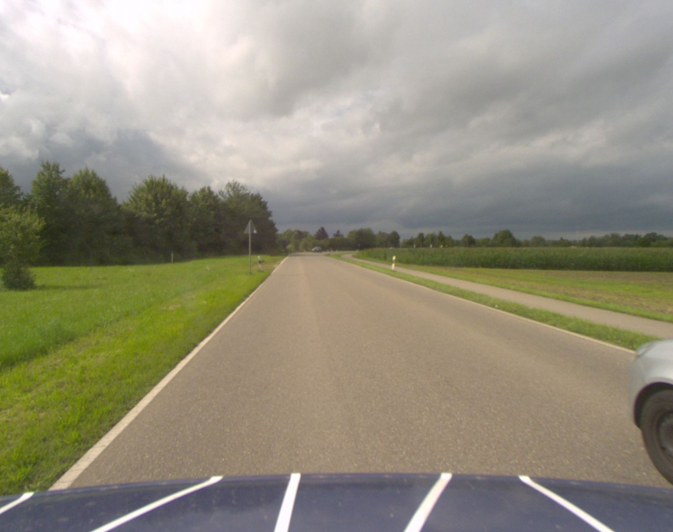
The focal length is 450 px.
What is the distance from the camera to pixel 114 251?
4802 centimetres

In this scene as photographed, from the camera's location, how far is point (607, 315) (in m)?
15.1

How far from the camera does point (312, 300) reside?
13.5 metres

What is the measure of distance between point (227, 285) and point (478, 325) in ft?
41.3

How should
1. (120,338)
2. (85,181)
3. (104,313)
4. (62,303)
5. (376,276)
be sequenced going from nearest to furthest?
(120,338) → (104,313) → (62,303) → (376,276) → (85,181)

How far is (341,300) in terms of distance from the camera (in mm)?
13473

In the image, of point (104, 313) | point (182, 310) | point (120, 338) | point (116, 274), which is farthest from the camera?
point (116, 274)

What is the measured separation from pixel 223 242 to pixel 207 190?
9102mm

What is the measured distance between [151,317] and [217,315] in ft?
6.66

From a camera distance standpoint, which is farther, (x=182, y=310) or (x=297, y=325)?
(x=182, y=310)

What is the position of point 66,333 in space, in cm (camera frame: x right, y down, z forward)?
(-547, 136, 852)

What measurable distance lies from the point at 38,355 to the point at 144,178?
50721mm

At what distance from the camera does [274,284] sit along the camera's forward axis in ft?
63.1

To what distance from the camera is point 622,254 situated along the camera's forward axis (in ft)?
195

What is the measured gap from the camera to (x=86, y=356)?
23.8 feet

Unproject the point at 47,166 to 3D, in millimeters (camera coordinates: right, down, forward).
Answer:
(-29250, -9972, 41850)

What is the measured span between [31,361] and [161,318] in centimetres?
420

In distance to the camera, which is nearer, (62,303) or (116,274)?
(62,303)

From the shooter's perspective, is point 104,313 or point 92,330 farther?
point 104,313

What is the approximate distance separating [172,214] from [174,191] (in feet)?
10.6

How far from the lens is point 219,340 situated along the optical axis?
312 inches

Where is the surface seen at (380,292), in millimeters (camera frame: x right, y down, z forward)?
(1392, 909, 15771)

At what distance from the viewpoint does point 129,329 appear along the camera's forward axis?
973 centimetres
